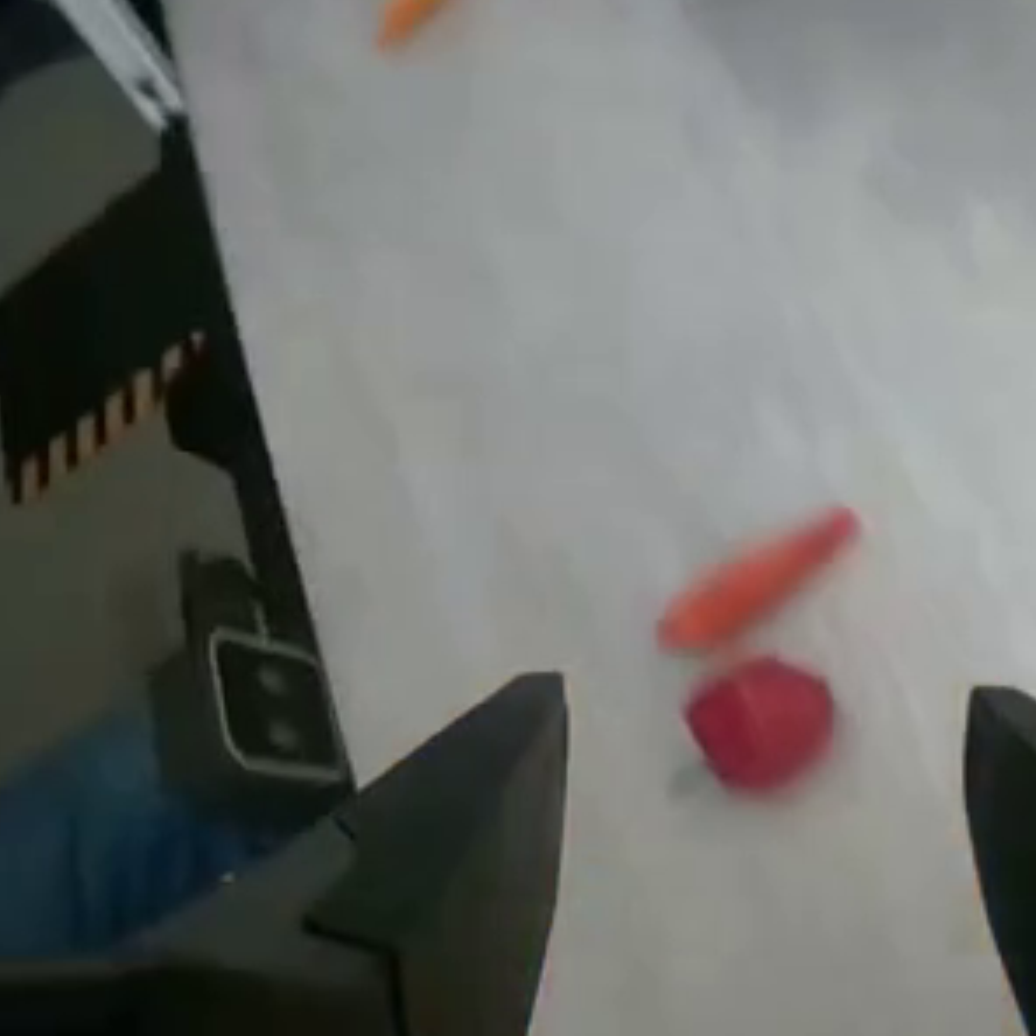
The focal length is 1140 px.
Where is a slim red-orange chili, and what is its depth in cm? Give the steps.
Position in the image: (761, 582)
Opposite edges: (665, 644), (850, 512)
Apparent size = sqrt((850 - 665)^2 + (644 - 512)^2) = 227 px
Physical size: about 5.9 cm
Distance = focal length * physical size / apparent size = 1140 * 5.9 / 227 = 29.6 cm
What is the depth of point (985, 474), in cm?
28.8
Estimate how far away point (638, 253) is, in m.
0.359
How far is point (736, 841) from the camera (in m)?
0.282
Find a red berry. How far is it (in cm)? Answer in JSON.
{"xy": [761, 726], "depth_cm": 26.8}
